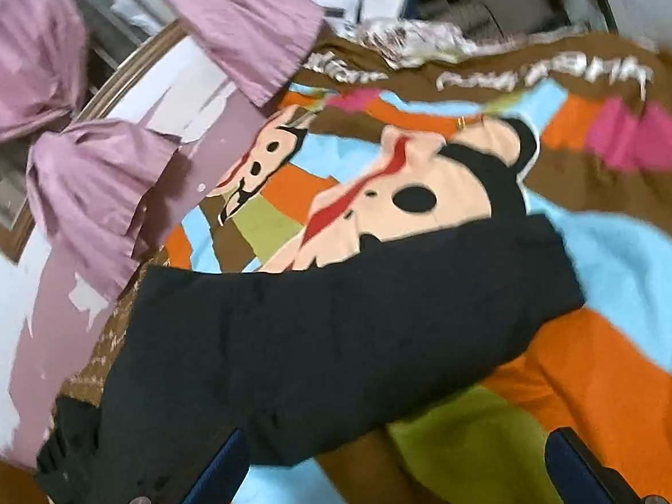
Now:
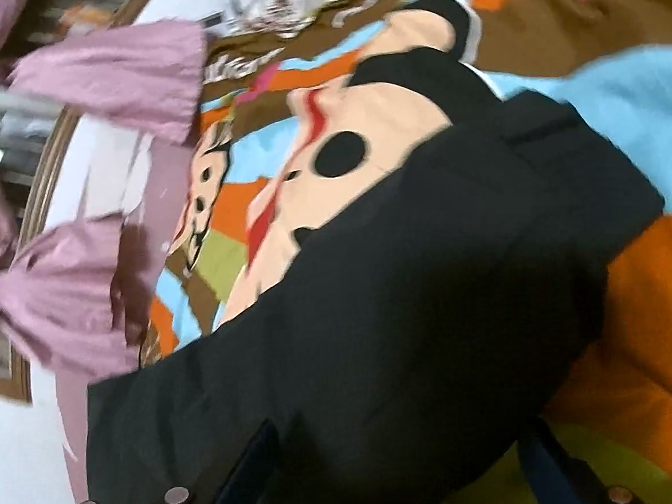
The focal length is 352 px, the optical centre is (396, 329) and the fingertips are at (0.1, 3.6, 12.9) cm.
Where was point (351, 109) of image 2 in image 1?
[434, 172]
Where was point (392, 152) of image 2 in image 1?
[448, 215]
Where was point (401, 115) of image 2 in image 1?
[464, 193]
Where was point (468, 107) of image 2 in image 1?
[506, 210]
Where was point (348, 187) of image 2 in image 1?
[411, 223]
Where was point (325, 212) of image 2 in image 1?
[391, 232]
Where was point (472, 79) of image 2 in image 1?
[517, 192]
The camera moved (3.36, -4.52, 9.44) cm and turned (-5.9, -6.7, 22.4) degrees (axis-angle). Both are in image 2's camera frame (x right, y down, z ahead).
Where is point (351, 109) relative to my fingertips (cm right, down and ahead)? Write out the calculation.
Match in image 1: (434, 172)
Lens distortion: too large to triangulate
Depth by eye: about 19.8 cm
Right of the camera: about -3.0 cm
Down from the camera: about -14.5 cm
Offset = (right, down, depth) - fingertips = (-3.0, -14.5, 19.8) - (0.1, 3.6, 12.9) = (-3.1, -18.1, 6.9) cm
Would the fingertips close on that exact spot? no
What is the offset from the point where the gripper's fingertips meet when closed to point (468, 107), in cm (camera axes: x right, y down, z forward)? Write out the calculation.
Match in image 1: (506, 210)
Lens distortion: too large to triangulate
Depth by eye: about 14.6 cm
Right of the camera: about 3.5 cm
Down from the camera: about -10.9 cm
Offset = (right, down, depth) - fingertips = (3.5, -10.9, 14.6) - (0.1, 3.6, 12.9) = (3.4, -14.5, 1.7) cm
Would the fingertips close on that exact spot? no
